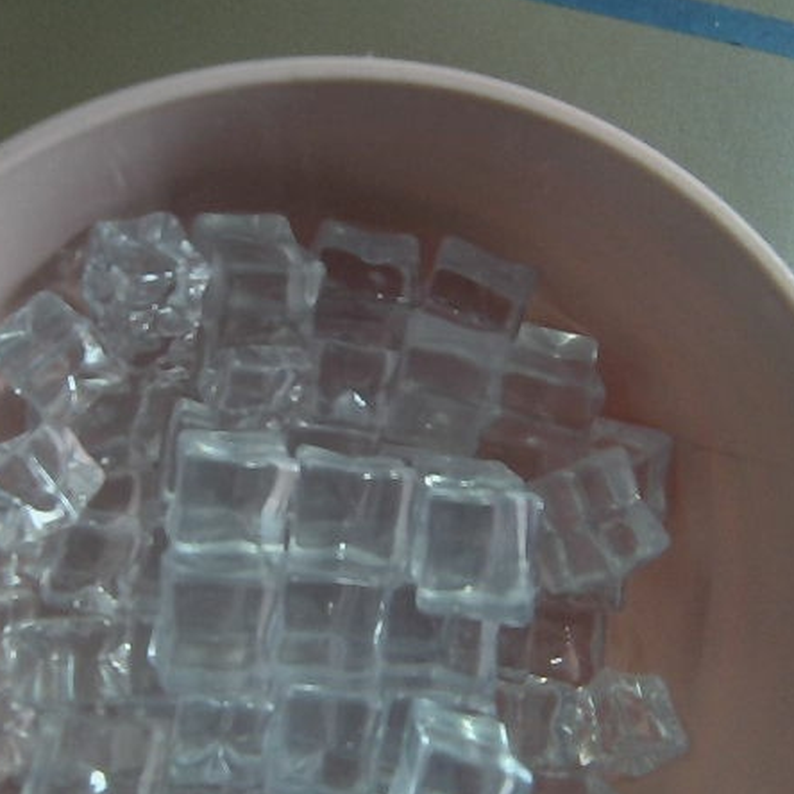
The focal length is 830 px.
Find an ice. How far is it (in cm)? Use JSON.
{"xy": [47, 351], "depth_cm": 16.5}
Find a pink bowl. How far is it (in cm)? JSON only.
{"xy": [773, 617], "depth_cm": 17.1}
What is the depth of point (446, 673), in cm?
17.6
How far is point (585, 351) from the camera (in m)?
0.19
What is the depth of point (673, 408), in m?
0.18
